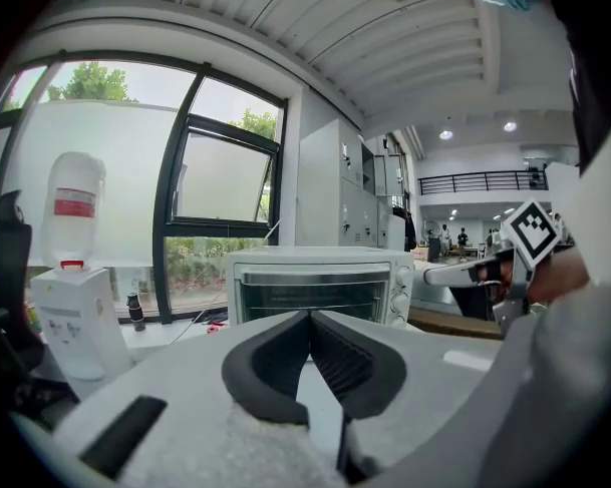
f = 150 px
### Which is nearer to us in this shot, the oven located at 317,284 or the point at 235,173?
the oven located at 317,284

### If I'm looking through this camera, how far away is the point at 349,273?
about 0.26 m

### Say the depth of the point at 263,106.
about 1.26 m

### What distance separates the point at 369,119 from the camera?
about 1.92 m

### the depth at the point at 418,221?
about 5.36 m

### What's the distance from my viewpoint to the point at 376,112?
about 1.80 m

### How much distance separates the camera from the point at 333,131?
about 0.89 m

